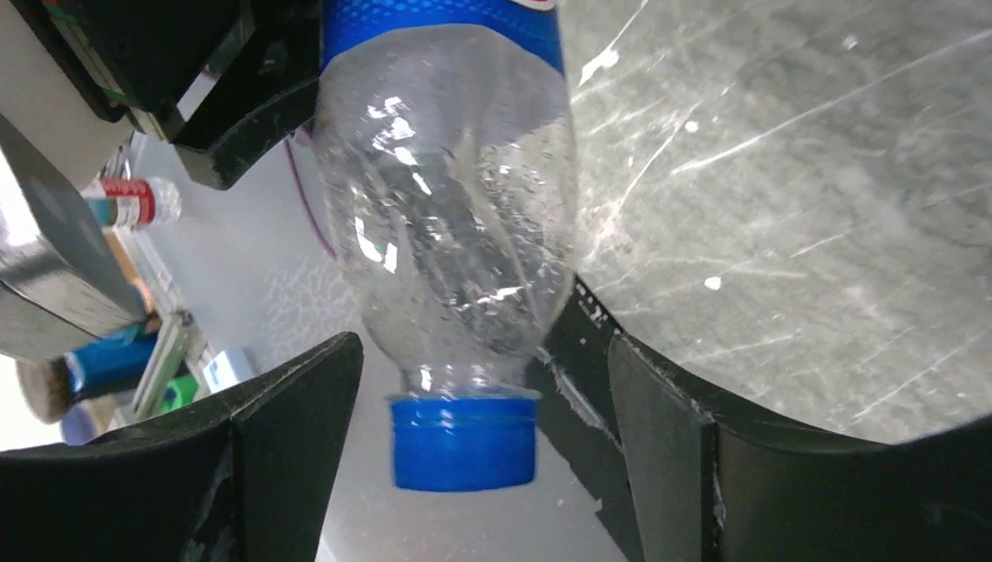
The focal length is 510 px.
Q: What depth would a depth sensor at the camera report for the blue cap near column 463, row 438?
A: 0.122 metres
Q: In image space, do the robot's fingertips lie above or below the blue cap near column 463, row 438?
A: above
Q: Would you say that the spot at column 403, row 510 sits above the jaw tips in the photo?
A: no
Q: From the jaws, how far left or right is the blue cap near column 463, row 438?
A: 0.004 metres left
